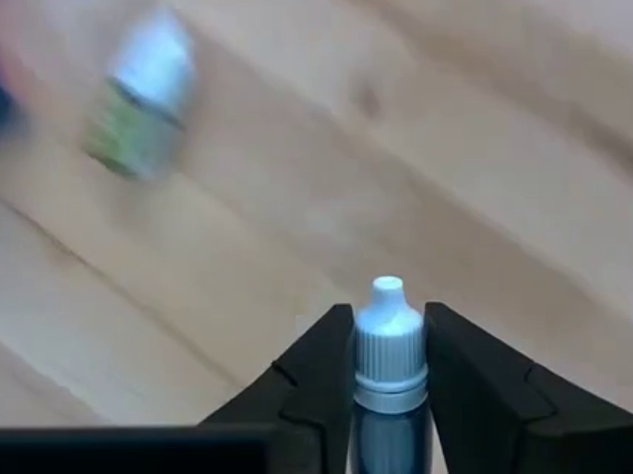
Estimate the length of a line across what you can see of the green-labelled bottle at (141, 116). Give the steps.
Physical size ≈ 5.4 cm
Edges: (119, 173), (179, 20)
Apparent size = √((179 − 119)² + (173 − 20)²) = 164 px
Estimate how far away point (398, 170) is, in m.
0.152
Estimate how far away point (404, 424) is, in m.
0.097
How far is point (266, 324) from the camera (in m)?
0.163
